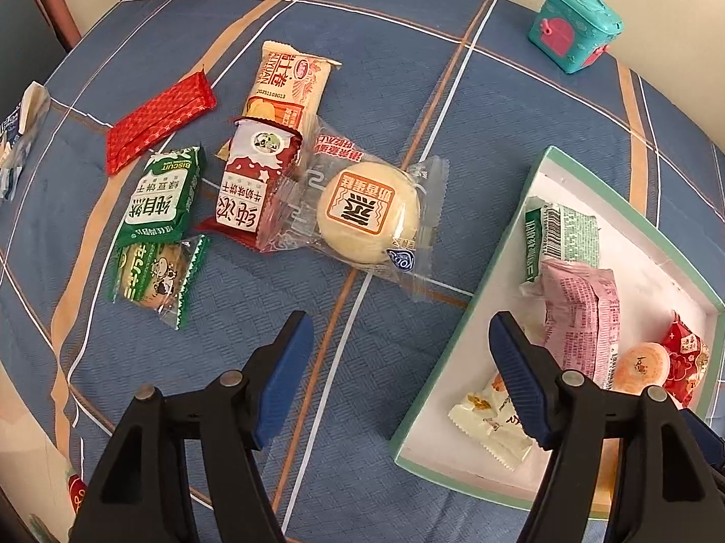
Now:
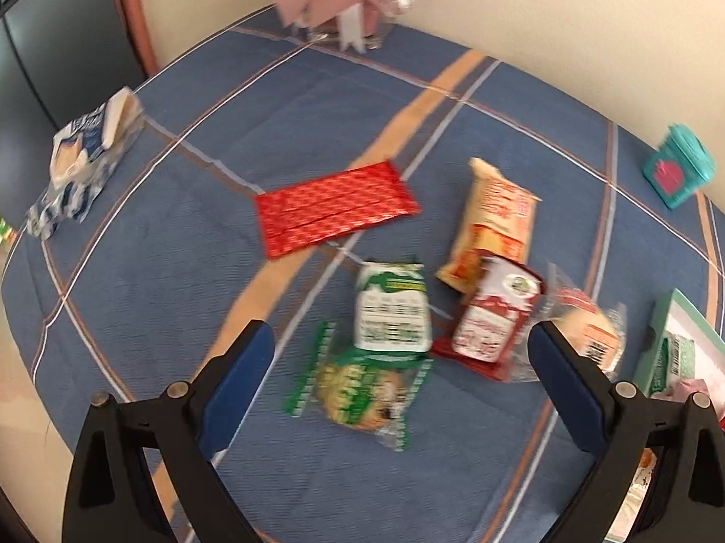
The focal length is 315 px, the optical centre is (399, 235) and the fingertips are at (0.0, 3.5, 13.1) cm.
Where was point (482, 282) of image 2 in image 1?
[231, 147]
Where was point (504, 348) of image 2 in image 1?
[261, 213]
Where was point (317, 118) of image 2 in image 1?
[163, 54]
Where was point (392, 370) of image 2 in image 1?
[165, 247]
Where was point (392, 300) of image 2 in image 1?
[159, 179]
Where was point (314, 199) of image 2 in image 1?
[141, 118]
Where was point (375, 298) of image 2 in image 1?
[147, 180]
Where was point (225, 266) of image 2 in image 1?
[85, 193]
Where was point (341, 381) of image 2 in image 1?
[132, 261]
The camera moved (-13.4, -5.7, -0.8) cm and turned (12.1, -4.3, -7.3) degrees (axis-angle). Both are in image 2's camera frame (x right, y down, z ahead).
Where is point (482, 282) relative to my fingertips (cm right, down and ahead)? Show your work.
In image 1: (231, 147)
Lens distortion: too large to triangulate
Estimated depth ~ 18.8 cm
Right of the camera ~ 5.1 cm
Down from the camera ~ 2.9 cm
Offset = (right, down, depth) - fingertips = (5.1, 2.9, 18.8) - (0.0, 3.5, 13.1) = (5.1, -0.6, 5.7) cm
Would the fingertips close on that exact spot? no
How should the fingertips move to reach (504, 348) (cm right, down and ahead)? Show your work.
In image 1: (261, 213)
Lens distortion: too large to triangulate
Estimated depth ~ 18.5 cm
Right of the camera ~ 6.8 cm
Down from the camera ~ 7.3 cm
Offset = (right, down, depth) - fingertips = (6.8, 7.3, 18.5) - (0.0, 3.5, 13.1) = (6.8, 3.8, 5.4) cm
Would the fingertips close on that exact spot? no
